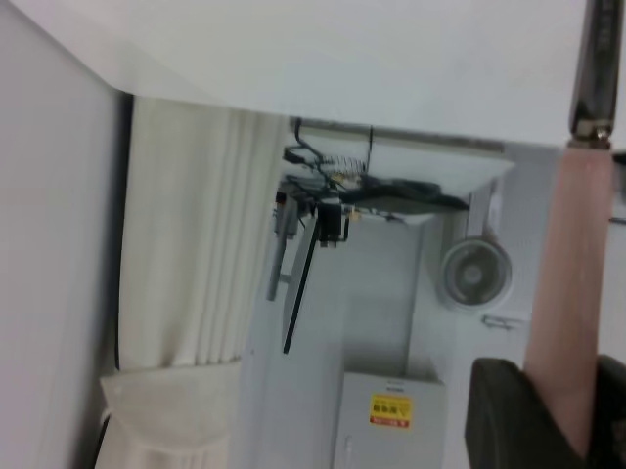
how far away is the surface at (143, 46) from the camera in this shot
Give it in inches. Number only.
21.1
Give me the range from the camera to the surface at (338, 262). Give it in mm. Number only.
2389
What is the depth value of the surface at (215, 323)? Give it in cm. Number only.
75.0
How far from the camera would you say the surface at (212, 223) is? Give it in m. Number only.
0.708
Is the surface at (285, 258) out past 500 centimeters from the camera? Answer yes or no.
No.
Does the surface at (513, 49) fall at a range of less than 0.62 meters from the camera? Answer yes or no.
Yes.
